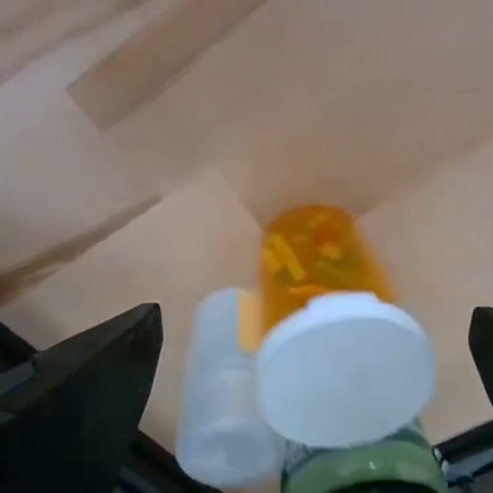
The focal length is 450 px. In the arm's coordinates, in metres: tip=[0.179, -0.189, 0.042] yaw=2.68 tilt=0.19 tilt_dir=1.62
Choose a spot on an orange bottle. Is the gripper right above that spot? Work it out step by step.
Orange bottle: at (311, 267)
Where the gripper would land: (325, 327)
Offset right in the image ≈ 0.001 m
Offset up in the image ≈ -0.003 m
Image right, in the arm's axes = (cos(yaw), sin(yaw)) = (cos(2.68), sin(2.68)) = (-0.895, 0.445)
Image up, in the arm's axes = (-sin(yaw), cos(yaw)) = (-0.445, -0.895)
Move = offset right × image right + offset up × image up = 0.001 × (-0.895, 0.445) + (-0.003) × (-0.445, -0.895) = (0.000, 0.003) m
Goal = tip + move = (0.179, -0.189) + (0.000, 0.003) = (0.179, -0.186) m
Length of the move = √(0.000² + 0.003²) = 0.003 m
Lined up (within 0.02 m)? 0.003 < 0.02, so yes
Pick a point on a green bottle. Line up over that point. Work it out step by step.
Green bottle: at (364, 464)
Where the gripper would land: (325, 327)
Offset right in the image ≈ 0.015 m
Offset up in the image ≈ -0.054 m
Image right, in the arm's axes = (cos(yaw), sin(yaw)) = (cos(2.68), sin(2.68)) = (-0.895, 0.445)
Image up, in the arm's axes = (-sin(yaw), cos(yaw)) = (-0.445, -0.895)
Move = offset right × image right + offset up × image up = 0.015 × (-0.895, 0.445) + (-0.054) × (-0.445, -0.895) = (0.011, 0.055) m
Goal = tip + move = (0.179, -0.189) + (0.011, 0.055) = (0.190, -0.134) m
Length of the move = √(0.011² + 0.055²) = 0.056 m
Lined up before moving (within 0.02 m)? 0.056 ≥ 0.02, so no
